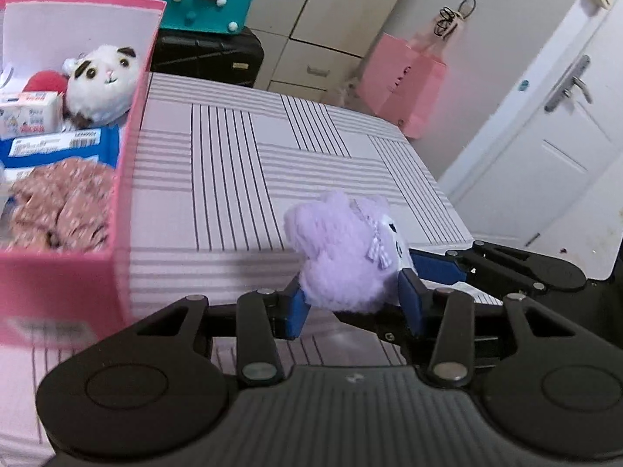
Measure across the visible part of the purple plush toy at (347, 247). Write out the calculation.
Physical size ≈ 6.0 cm
Endpoints: (329, 193), (369, 311)
Size in the image = √((369 − 329)² + (311 − 193)²) = 125 px
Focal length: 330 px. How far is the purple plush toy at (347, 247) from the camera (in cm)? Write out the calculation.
Distance = focal length × physical size ÷ size in the image = 330 × 6.0 ÷ 125 = 15.8 cm
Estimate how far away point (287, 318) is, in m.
0.102
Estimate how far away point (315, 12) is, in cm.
100.4
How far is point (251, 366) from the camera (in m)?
0.061
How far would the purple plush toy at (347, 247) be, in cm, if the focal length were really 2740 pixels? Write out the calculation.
Distance = focal length × physical size ÷ size in the image = 2740 × 6.0 ÷ 125 = 131.5 cm
